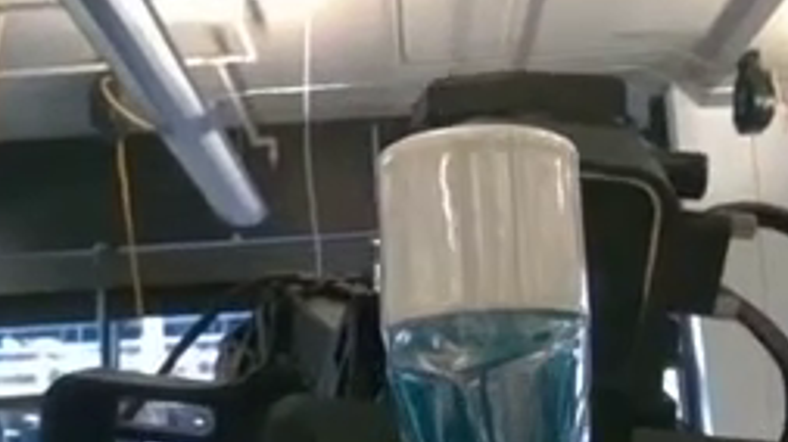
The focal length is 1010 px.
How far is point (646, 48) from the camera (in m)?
4.256
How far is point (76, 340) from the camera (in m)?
4.587
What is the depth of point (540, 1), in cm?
387.4
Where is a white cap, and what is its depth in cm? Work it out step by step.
Position in the image: (478, 182)
Endpoints: (383, 228), (581, 215)
Span in pixels = sqrt((581 - 383)^2 + (228 - 215)^2) = 198 px
True span ≈ 2.0 cm
Distance = focal length * true span / span in pixels = 1010 * 2.0 / 198 = 10.2 cm
